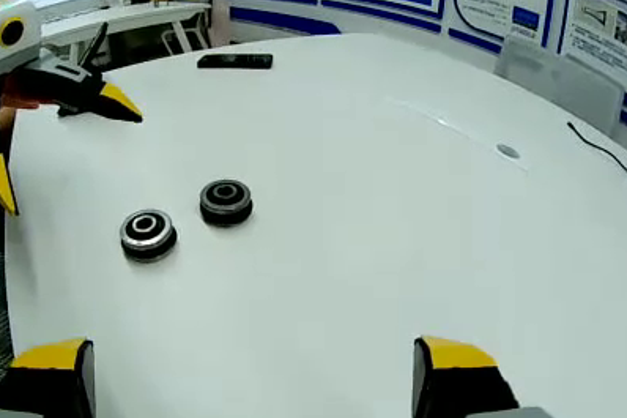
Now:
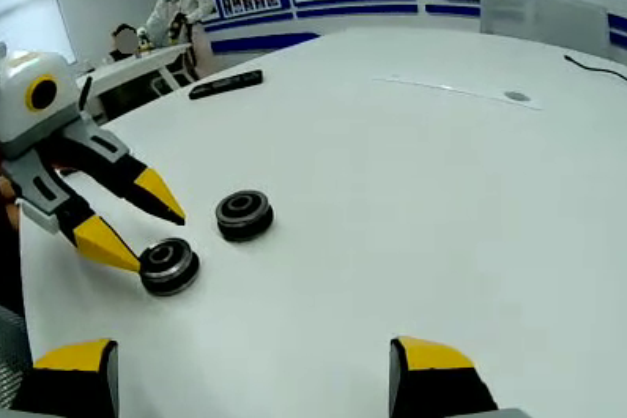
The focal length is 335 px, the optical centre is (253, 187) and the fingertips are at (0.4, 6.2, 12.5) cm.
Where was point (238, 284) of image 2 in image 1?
[213, 267]
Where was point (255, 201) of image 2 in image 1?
[239, 193]
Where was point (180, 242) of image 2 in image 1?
[162, 215]
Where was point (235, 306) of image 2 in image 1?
[204, 287]
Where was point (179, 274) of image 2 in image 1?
[158, 246]
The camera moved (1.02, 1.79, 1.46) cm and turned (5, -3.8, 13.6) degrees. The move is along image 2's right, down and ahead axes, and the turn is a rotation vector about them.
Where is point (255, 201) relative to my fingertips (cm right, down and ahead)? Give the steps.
Same point in image 1: (239, 193)
Lens distortion: small
Without the rotation = (239, 193) rotated by (-5, 3.8, -13.6) degrees = (266, 223)
Parallax in y = 223 - 201 = 22 px
Pixels from centre = 223 - 187 = 36 px
Depth = (focal length * move down - pixels from centre * move ahead) / parallax = (335 * 1.79 - 36 * 1.46) / 22 = (599.65 - 52.56) / 22 = 547.09 / 22 = 24.9 cm
Right of the camera = (x - centre x) * depth / focal length = (255 - 253) * 24.9 / 335 = 0.1 cm
Down from the camera = (y - centre y) * depth / focal length = (201 - 187) * 24.9 / 335 = 1.0 cm
Offset = (right, down, depth) - fingertips = (0.1, 1.0, 24.9) - (0.4, 6.2, 12.5) = (-0.3, -5.2, 12.4) cm
Between the fingers? no
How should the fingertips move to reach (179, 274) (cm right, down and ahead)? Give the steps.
Same point in image 1: (158, 246)
Lens distortion: small
Without the rotation = (158, 246) rotated by (-5, 3.8, -13.6) degrees = (200, 294)
Parallax in x = 200 - 179 = 21 px
Pixels from centre = 200 - 253 = -53 px
Depth = (focal length * move right - pixels from centre * move ahead) / parallax = (335 * 1.02 - (-53) * 1.46) / 21 = (341.7 - (-77.38)) / 21 = 419.08 / 21 = 20.0 cm
Right of the camera ≈ -4.6 cm
Down from the camera ≈ 5.4 cm
Offset = (right, down, depth) - fingertips = (-4.6, 5.4, 20.0) - (0.4, 6.2, 12.5) = (-5.0, -0.8, 7.5) cm
Between the fingers? no
